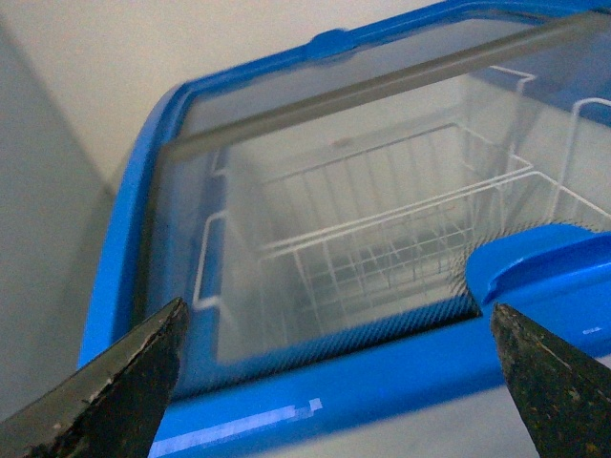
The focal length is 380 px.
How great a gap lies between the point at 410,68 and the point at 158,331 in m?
0.378

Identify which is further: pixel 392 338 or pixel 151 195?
pixel 151 195

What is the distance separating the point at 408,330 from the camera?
0.615 ft

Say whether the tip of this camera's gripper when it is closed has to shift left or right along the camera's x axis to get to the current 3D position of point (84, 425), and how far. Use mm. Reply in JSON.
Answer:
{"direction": "left", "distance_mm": 45}

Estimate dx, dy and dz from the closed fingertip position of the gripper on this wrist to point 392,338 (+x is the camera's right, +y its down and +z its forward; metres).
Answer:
(0.034, 0.030, 0.085)

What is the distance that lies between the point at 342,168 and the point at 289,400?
20.80 inches

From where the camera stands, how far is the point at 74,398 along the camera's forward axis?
64mm

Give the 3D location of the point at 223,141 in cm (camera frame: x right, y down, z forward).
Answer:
(-8.2, -9.4, 38.4)

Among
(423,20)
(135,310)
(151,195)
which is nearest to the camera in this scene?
(135,310)

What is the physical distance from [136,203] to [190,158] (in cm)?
10.3

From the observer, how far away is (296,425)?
173 millimetres

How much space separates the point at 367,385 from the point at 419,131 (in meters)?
0.560

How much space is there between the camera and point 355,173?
67.1 centimetres

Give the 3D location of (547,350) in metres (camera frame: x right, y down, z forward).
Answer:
(0.051, 0.025, 0.080)

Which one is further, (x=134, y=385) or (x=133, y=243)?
(x=133, y=243)

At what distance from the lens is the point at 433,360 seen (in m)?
0.171

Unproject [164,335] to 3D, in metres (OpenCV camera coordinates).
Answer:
(-0.031, 0.022, 0.085)

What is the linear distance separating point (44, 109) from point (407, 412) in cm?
71.0

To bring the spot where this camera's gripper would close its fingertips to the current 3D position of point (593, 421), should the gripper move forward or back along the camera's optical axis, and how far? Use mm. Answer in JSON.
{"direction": "back", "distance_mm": 32}

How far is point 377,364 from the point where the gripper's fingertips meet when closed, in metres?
0.088

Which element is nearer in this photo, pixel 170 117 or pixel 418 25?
pixel 170 117

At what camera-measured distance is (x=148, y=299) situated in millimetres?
256

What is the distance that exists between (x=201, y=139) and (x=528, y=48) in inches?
13.30

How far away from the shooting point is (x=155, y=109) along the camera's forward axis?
48.6 centimetres

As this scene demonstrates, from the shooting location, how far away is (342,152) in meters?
0.654

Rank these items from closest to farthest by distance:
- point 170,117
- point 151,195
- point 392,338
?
point 392,338 < point 151,195 < point 170,117

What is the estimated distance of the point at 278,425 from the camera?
0.567 ft
